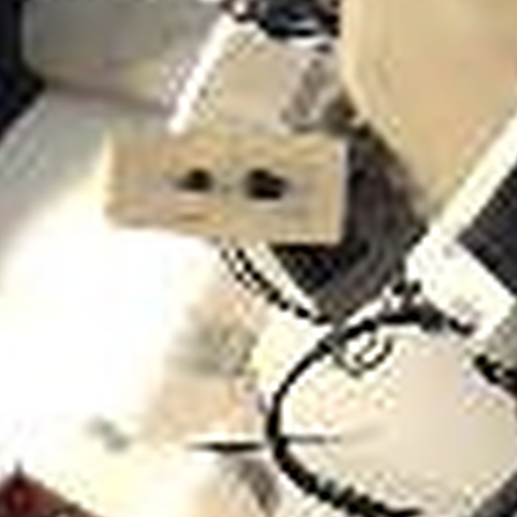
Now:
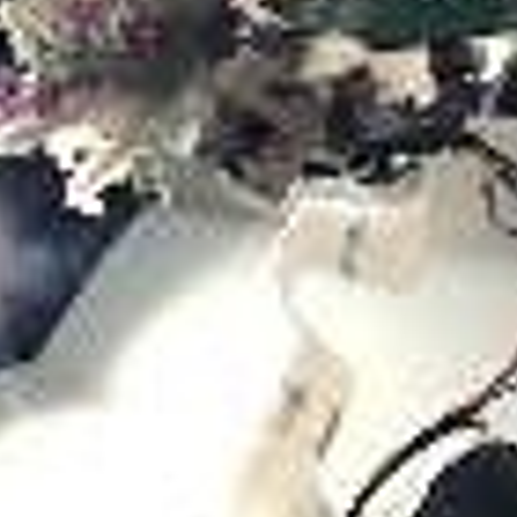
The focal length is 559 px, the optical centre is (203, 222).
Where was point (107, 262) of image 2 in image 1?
[0, 145]
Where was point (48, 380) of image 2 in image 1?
out of view
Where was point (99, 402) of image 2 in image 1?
out of view
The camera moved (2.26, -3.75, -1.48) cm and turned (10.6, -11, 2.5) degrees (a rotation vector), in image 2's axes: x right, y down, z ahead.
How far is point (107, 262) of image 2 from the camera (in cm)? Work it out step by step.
Same point in image 1: (0, 145)
Lens distortion: too large to triangulate
Estimated depth ≈ 385.4 cm
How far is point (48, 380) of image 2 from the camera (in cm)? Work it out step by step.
Same point in image 1: out of view, so can't triangulate
Estimated depth ≈ 344.2 cm
